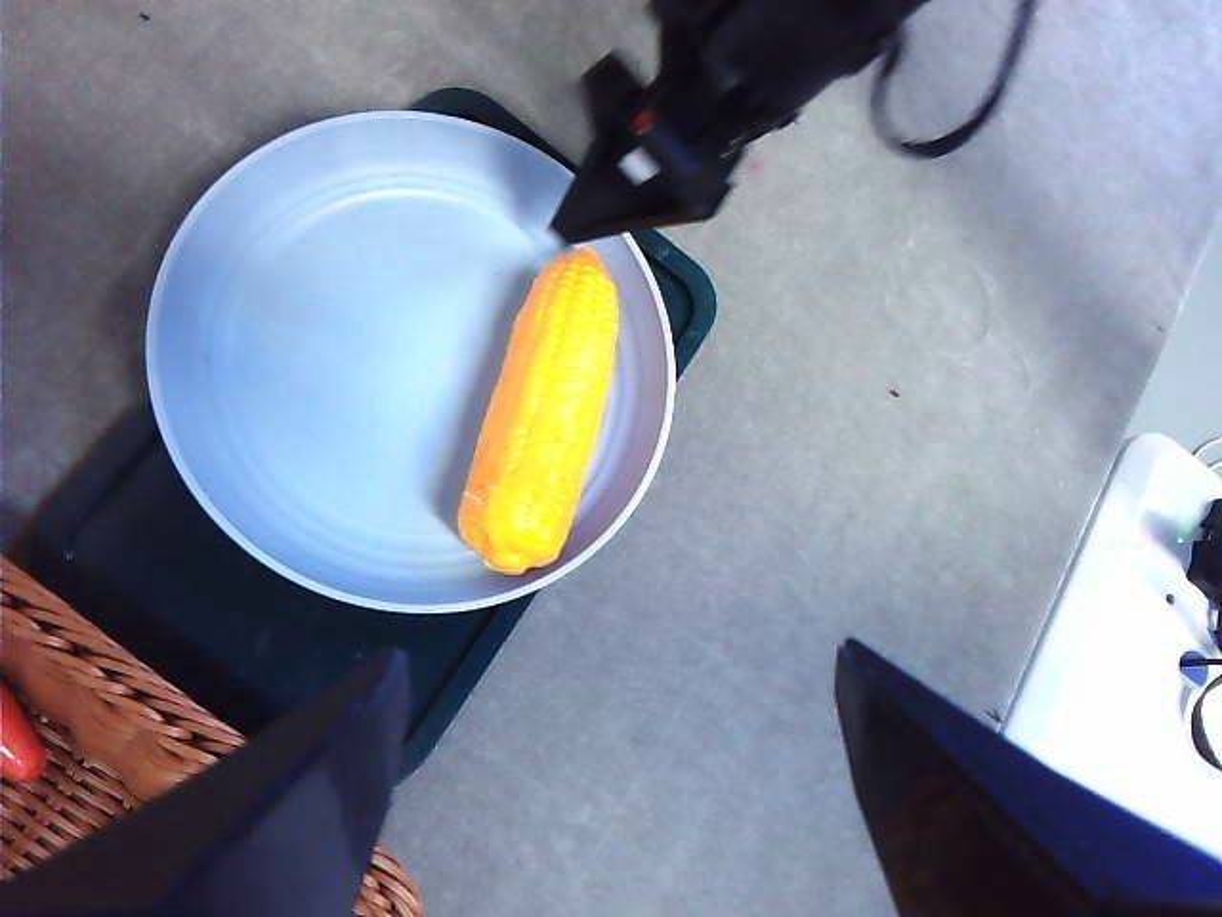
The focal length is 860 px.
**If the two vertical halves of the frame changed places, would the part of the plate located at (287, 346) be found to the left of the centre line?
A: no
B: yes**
A: no

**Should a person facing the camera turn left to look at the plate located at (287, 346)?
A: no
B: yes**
A: no

